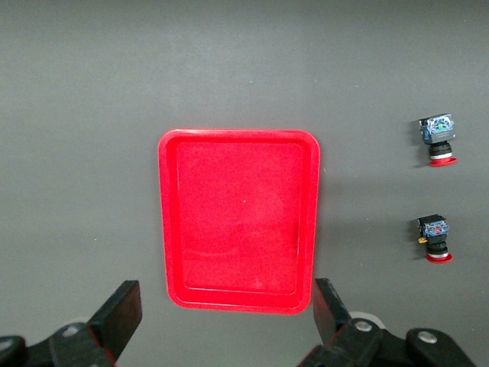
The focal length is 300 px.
what is distance of the red tray at column 238, row 222 to the camera
(Unit: inches) A rough figure will do.
21
